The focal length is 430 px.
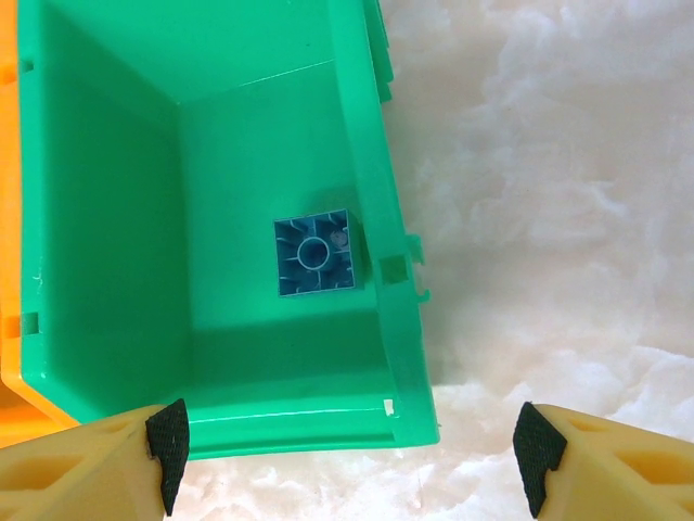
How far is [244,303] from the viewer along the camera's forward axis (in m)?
0.20

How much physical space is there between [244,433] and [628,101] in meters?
0.20

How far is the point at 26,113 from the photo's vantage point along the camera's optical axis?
0.14m

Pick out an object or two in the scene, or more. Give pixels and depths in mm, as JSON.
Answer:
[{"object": "green bin", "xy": [108, 217], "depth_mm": 159}]

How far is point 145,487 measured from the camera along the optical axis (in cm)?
7.8

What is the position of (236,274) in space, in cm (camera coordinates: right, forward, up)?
(-5.2, 20.0, -0.4)

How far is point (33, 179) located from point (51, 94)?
0.03 meters

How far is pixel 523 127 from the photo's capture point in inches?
7.09

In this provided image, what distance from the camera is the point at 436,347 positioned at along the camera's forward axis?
0.18 meters

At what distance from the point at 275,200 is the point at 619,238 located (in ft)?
0.48

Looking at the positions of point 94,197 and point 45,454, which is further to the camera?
point 94,197

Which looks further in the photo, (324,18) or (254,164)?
(254,164)

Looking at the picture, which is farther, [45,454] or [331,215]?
[331,215]

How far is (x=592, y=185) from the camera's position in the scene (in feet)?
0.56

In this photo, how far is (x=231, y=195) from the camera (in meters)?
0.20

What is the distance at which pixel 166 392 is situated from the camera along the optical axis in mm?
175

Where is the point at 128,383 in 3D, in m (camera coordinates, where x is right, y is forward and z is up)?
(-0.081, 0.156, -0.044)

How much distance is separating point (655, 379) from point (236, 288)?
0.17 meters
